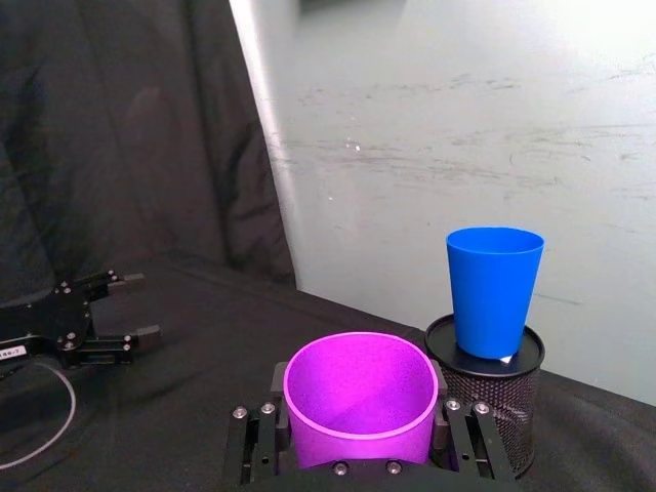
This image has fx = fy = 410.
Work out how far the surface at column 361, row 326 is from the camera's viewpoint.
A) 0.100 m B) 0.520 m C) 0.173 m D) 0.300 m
B
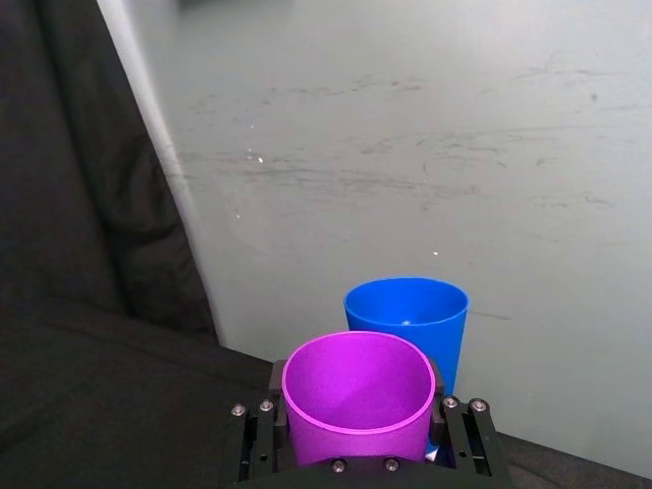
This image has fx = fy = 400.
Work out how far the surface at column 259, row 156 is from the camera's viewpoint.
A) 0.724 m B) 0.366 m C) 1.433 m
A
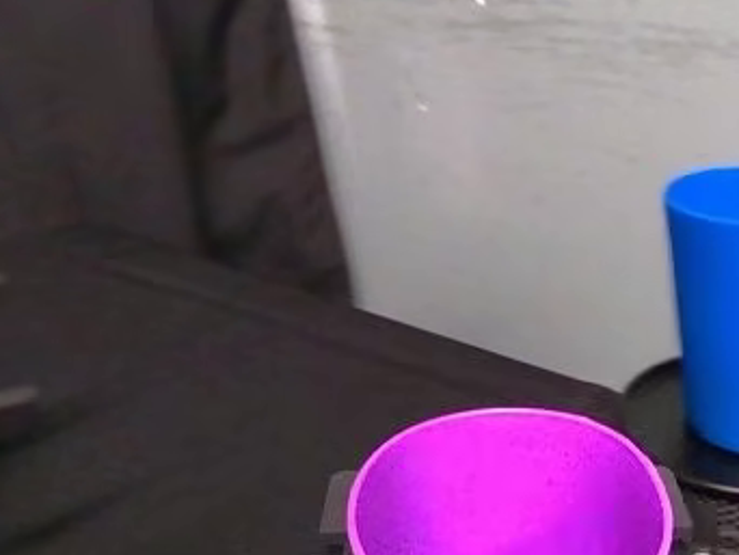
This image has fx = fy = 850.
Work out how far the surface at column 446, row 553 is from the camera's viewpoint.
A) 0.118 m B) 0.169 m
B
